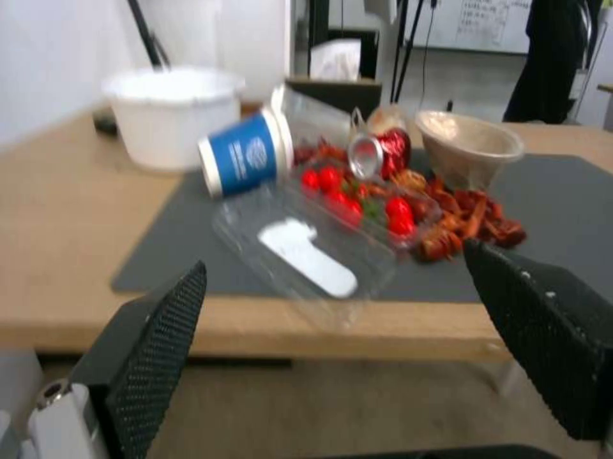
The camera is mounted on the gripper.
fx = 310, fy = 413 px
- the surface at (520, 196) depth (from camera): 17.9 in
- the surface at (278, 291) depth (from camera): 11.6 in
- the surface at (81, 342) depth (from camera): 10.5 in
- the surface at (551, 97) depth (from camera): 64.4 in
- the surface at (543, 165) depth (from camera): 22.0 in
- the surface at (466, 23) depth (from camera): 91.1 in
